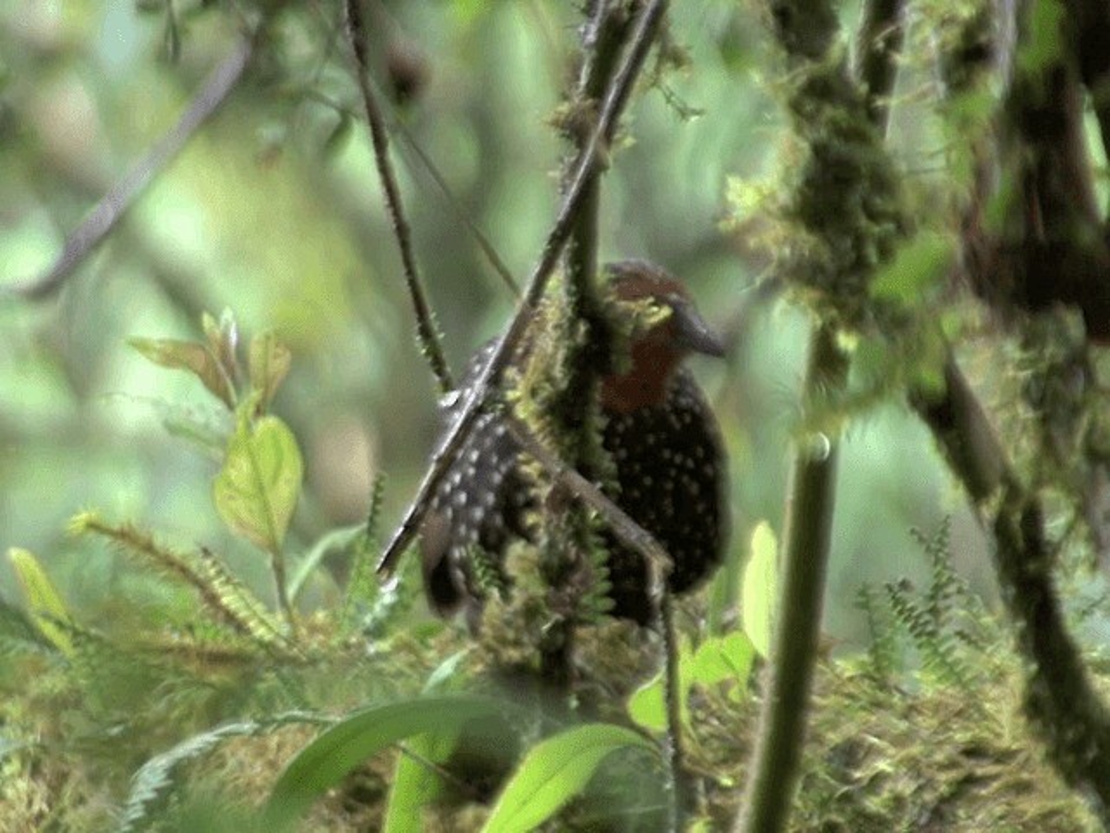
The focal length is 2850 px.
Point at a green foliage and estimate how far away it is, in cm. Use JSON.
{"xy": [363, 747], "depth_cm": 103.9}
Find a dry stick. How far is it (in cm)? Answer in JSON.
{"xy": [654, 585], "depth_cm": 95.4}
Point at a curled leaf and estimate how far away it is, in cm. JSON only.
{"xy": [259, 481], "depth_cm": 122.9}
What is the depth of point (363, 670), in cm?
114.3
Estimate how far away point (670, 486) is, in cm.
140.4
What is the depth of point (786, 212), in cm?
91.4
